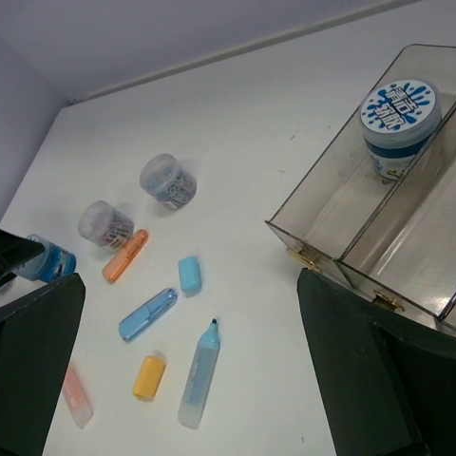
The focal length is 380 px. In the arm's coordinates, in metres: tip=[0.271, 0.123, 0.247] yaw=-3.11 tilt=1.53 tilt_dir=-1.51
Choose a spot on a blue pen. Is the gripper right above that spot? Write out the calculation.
Blue pen: pixel (139, 320)
Going straight down, the gripper lands at: (345, 395)
Gap right in the image ≈ -0.214 m
Gap up in the image ≈ 0.109 m
Image right, in the arm's axes = (cos(yaw), sin(yaw)) = (cos(-3.11), sin(-3.11)) = (-1.000, -0.032)
Image up, in the arm's axes = (-sin(yaw), cos(yaw)) = (0.032, -1.000)
Move = gap right × image right + gap up × image up = -0.214 × (-1.000, -0.032) + 0.109 × (0.032, -1.000) = (0.217, -0.102) m
New position = tip + move = (0.271, 0.123) + (0.217, -0.102) = (0.488, 0.021) m
Distance to move = √(0.217² + (-0.102)²) = 0.240 m
Lined up (within 0.02 m)? 0.240 ≥ 0.02, so no
